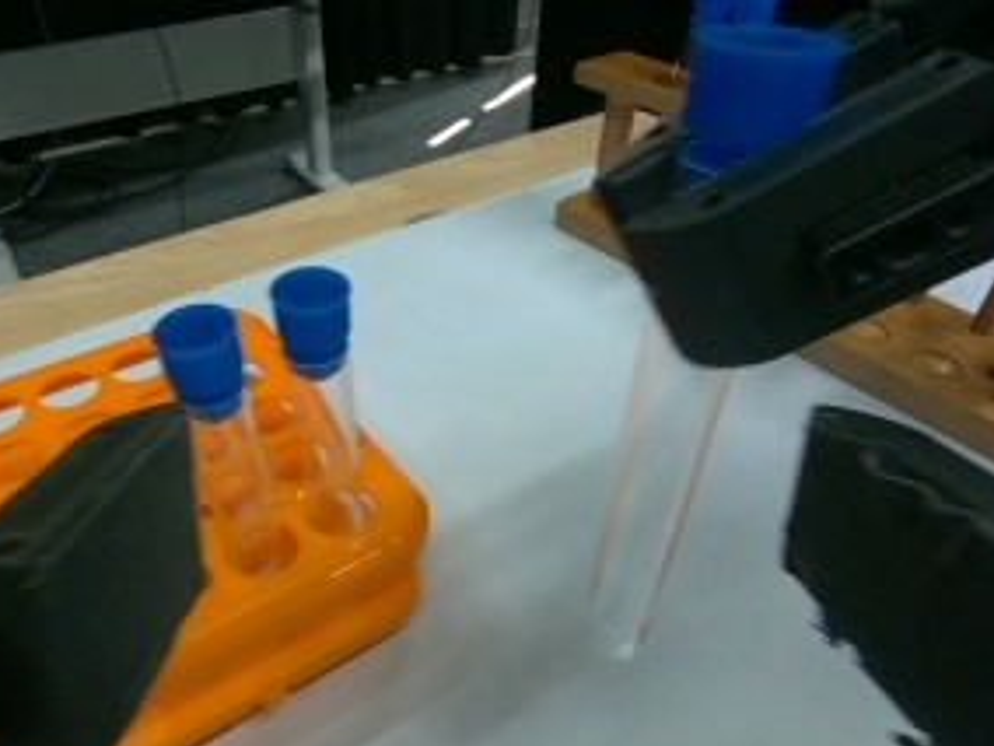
What's the span of the smooth blue plastic cap at pixel (306,292) along its longest direction?
(a) 2 centimeters (b) 1 centimeter
(a)
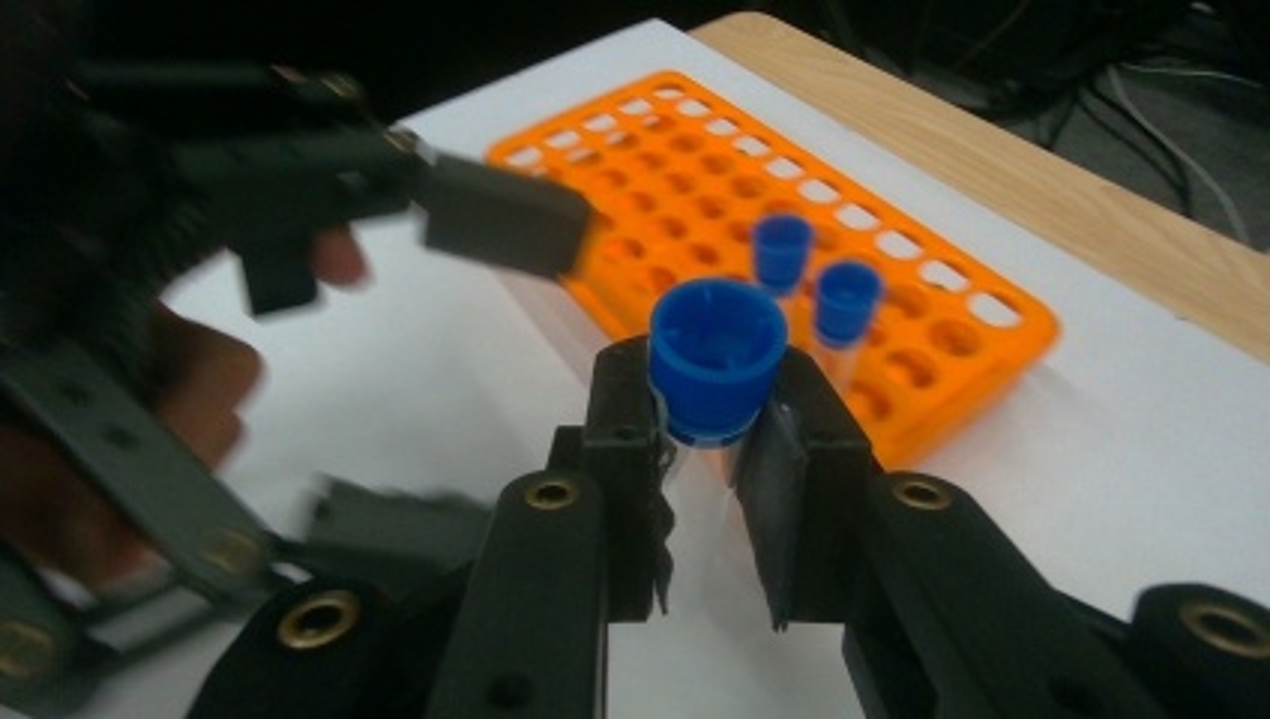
What's the span of the blue cap at pixel (849,289) along its longest direction, in centimetres? A rough figure will do.
2 centimeters.
